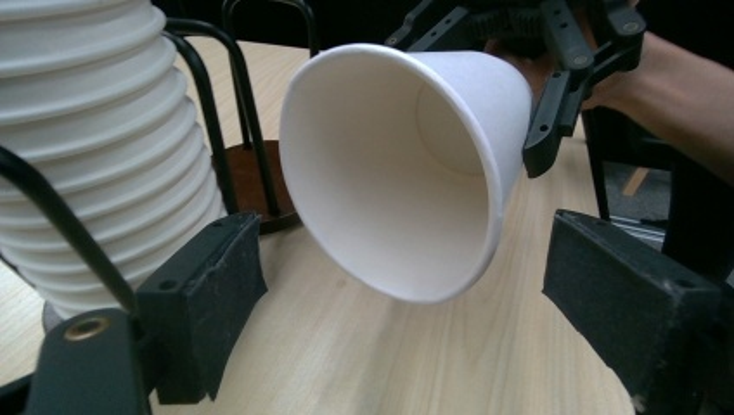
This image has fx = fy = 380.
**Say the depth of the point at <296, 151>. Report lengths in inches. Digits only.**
5.6

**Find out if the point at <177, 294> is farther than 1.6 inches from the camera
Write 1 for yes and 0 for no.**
1

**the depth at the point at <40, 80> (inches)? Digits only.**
4.1

